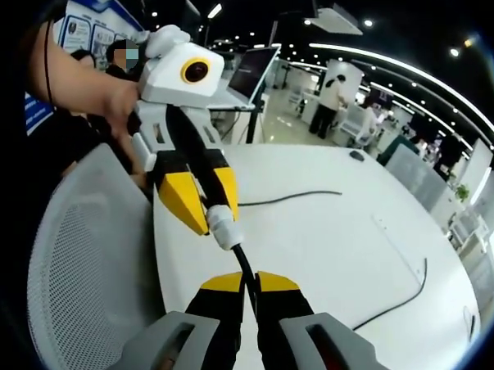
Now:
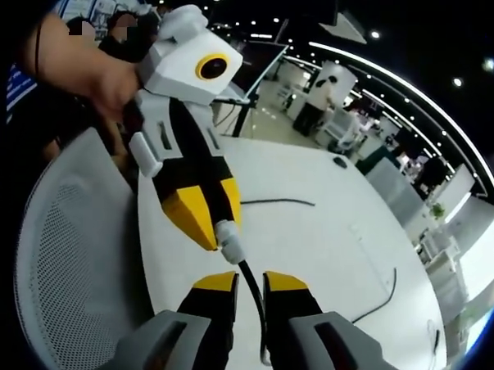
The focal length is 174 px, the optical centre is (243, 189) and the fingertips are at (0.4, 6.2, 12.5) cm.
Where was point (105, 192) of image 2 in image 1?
[121, 203]
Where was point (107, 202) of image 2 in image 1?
[124, 213]
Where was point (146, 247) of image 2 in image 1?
[161, 255]
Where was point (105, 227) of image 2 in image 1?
[122, 235]
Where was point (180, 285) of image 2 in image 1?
[193, 290]
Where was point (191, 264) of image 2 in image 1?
[204, 268]
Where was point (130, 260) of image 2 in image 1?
[148, 272]
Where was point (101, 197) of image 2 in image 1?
[118, 208]
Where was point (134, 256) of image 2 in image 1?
[151, 264]
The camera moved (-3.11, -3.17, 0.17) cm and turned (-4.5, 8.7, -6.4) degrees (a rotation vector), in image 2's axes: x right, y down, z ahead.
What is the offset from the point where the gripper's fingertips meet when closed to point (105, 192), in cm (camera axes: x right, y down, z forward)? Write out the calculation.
Match in image 1: (121, 203)
Lens distortion: too large to triangulate
Depth ≈ 22.7 cm
Right of the camera ≈ -23.7 cm
Down from the camera ≈ 0.6 cm
Offset = (right, down, depth) - fingertips = (-23.7, 0.6, 22.7) - (0.4, 6.2, 12.5) = (-24.1, -5.6, 10.2) cm
Is that point where the fingertips would close? no
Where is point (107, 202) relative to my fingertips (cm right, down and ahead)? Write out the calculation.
Match in image 1: (124, 213)
Lens distortion: too large to triangulate
Depth ≈ 23.1 cm
Right of the camera ≈ -23.5 cm
Down from the camera ≈ 2.3 cm
Offset = (right, down, depth) - fingertips = (-23.5, 2.3, 23.1) - (0.4, 6.2, 12.5) = (-23.9, -3.9, 10.6) cm
Is that point where the fingertips would close? no
